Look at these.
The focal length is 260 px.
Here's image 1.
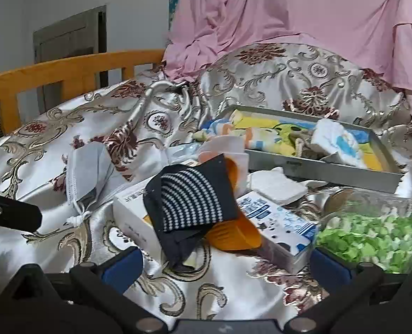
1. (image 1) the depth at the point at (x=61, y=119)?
The camera sees the point at (x=61, y=119) at a depth of 0.443 m.
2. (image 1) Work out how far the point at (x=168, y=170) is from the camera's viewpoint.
Seen from the camera, the point at (x=168, y=170) lies at a depth of 0.257 m.
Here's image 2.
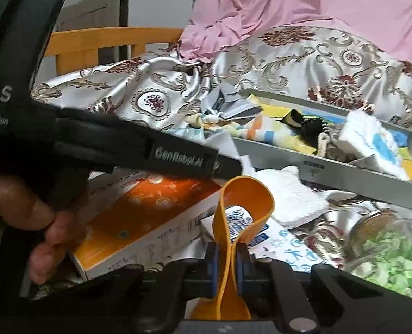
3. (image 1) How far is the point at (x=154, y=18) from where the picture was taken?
The camera is separated from the point at (x=154, y=18) by 1.294 m.
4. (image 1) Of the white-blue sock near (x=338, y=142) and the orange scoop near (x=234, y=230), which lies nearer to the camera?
In the depth comparison of the white-blue sock near (x=338, y=142) and the orange scoop near (x=234, y=230), the closer one is the orange scoop.
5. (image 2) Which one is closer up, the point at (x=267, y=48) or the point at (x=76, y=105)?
Measured from the camera, the closer of the point at (x=267, y=48) and the point at (x=76, y=105) is the point at (x=76, y=105).
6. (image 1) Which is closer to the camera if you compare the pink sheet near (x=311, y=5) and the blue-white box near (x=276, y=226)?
In the comparison between the pink sheet near (x=311, y=5) and the blue-white box near (x=276, y=226), the closer to the camera is the blue-white box.
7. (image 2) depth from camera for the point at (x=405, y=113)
The point at (x=405, y=113) appears at a camera distance of 0.424 m.
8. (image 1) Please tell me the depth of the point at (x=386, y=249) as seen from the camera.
The camera is separated from the point at (x=386, y=249) by 0.188 m.
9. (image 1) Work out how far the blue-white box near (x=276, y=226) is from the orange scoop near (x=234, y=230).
The segment joining the blue-white box near (x=276, y=226) and the orange scoop near (x=234, y=230) has a length of 0.057 m.
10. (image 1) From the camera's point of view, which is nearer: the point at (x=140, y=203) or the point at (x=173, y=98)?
Between the point at (x=140, y=203) and the point at (x=173, y=98), the one more in the foreground is the point at (x=140, y=203).
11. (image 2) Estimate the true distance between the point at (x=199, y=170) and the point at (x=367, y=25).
From the point at (x=199, y=170) to the point at (x=367, y=25) it is 0.989 m.
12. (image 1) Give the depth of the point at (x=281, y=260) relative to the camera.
From the lens, the point at (x=281, y=260) is about 0.237 m away.
